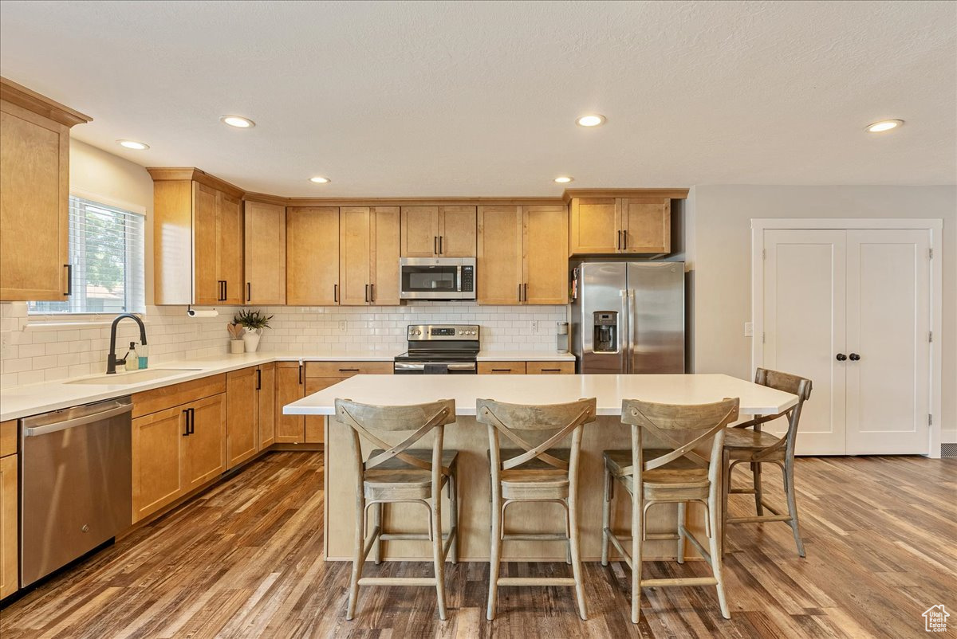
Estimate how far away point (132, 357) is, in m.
3.375
